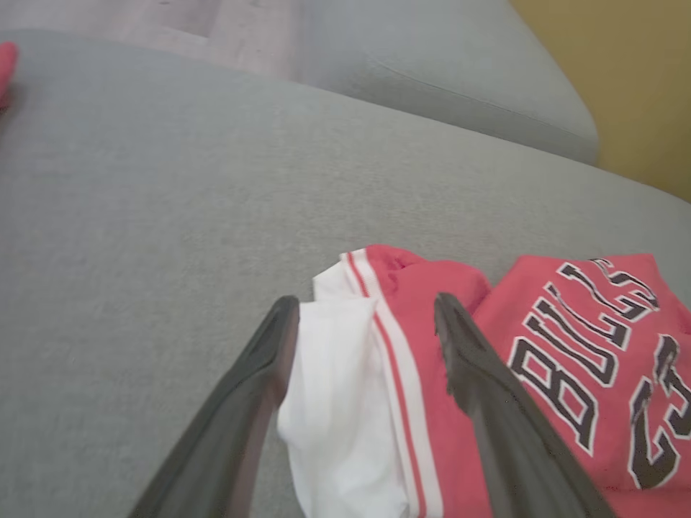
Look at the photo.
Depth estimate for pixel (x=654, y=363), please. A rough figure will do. Around 20 cm.
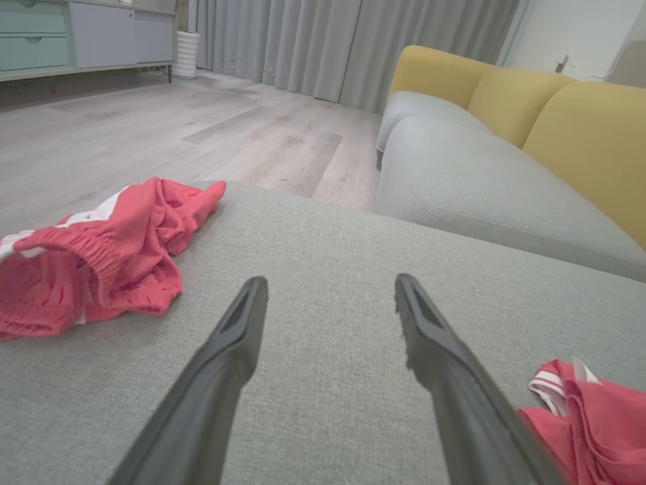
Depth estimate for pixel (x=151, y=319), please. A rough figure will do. Around 24 cm.
